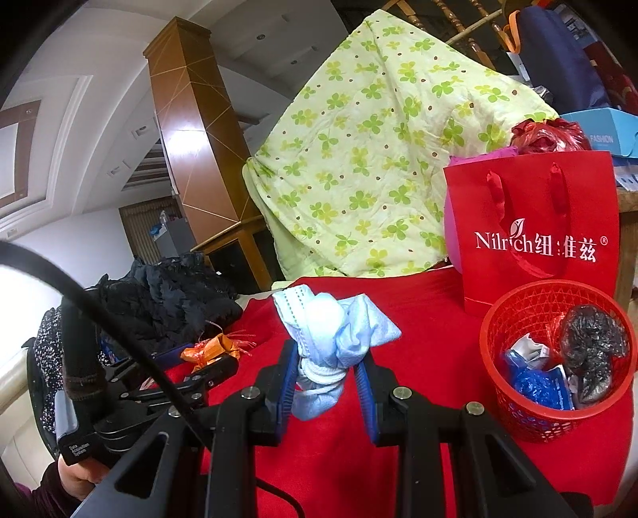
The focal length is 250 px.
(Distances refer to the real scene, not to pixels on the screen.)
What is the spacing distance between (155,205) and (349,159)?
174.46 inches

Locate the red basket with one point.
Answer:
(518, 414)

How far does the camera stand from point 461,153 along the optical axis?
2.101 feet

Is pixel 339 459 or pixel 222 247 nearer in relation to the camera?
pixel 339 459

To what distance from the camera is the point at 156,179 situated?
3.603 m

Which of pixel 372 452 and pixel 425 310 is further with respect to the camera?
pixel 425 310

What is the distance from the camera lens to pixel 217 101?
1.145 m

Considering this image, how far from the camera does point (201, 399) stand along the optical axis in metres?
0.133

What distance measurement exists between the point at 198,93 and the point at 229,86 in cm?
177.1

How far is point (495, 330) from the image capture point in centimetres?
27.1

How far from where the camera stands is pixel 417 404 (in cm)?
6.9

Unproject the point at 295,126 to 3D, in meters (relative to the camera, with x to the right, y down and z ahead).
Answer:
(-0.145, -0.832, 1.123)

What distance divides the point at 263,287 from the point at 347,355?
1.251 metres

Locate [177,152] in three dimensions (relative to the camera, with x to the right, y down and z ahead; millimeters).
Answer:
(-877, -778, 1135)

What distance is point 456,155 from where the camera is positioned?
2.192 ft

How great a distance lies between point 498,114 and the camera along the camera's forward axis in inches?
16.34

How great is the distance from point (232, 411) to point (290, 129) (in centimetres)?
138.6
